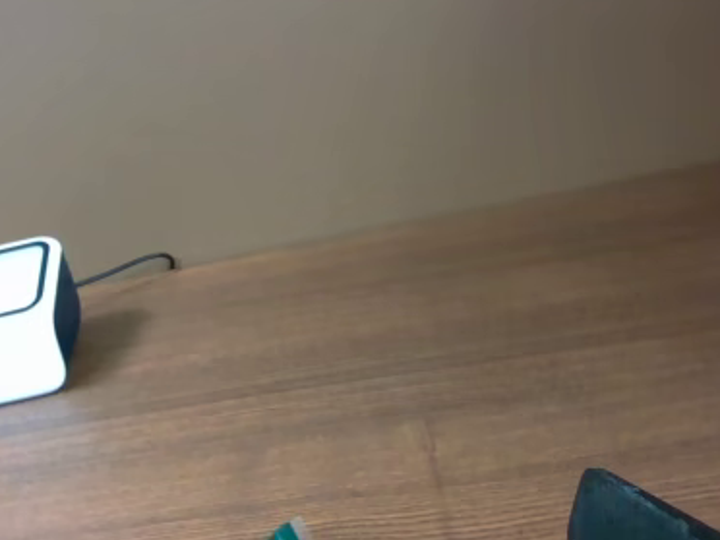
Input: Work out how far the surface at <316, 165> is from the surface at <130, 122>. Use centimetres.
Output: 17.6
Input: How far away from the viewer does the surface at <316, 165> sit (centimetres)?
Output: 59.1
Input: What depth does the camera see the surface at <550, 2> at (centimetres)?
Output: 55.5
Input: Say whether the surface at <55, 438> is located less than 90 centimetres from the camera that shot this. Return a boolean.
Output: True
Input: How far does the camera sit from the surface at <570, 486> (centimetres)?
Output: 32.2
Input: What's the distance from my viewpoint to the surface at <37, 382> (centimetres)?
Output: 44.1
